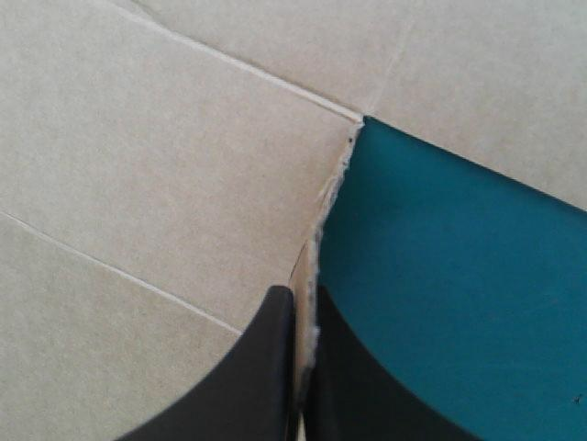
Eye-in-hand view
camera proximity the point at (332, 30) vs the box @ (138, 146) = the point at (332, 30)
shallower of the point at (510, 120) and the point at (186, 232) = the point at (510, 120)
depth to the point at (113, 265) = 19.1 centimeters
